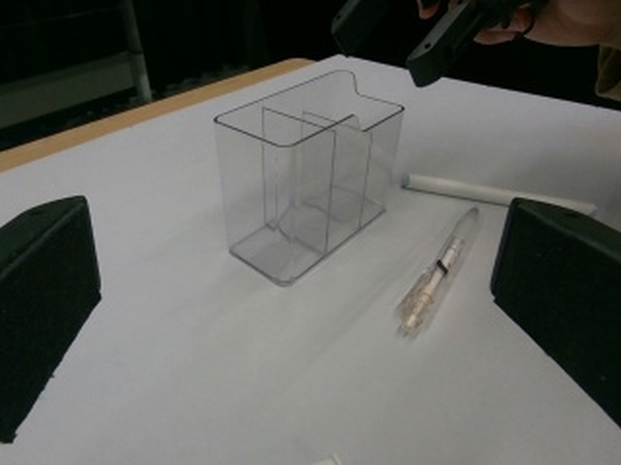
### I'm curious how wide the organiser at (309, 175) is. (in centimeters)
13.2

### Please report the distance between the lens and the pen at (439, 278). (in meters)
0.274

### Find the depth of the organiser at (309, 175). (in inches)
9.5

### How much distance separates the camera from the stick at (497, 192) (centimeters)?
34.2

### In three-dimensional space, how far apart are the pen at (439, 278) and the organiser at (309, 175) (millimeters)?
113

